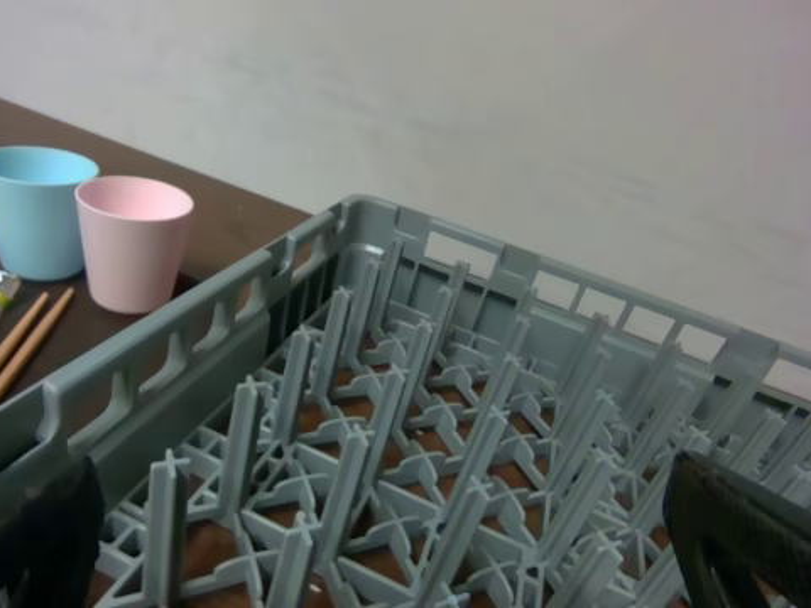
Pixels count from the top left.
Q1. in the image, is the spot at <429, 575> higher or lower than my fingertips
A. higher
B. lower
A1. B

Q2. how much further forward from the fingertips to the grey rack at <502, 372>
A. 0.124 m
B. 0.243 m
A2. B

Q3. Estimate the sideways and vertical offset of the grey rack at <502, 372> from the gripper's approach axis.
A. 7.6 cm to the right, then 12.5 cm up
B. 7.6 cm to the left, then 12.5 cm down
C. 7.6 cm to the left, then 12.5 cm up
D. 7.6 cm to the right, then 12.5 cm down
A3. D

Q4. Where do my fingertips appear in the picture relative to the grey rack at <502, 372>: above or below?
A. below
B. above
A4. A

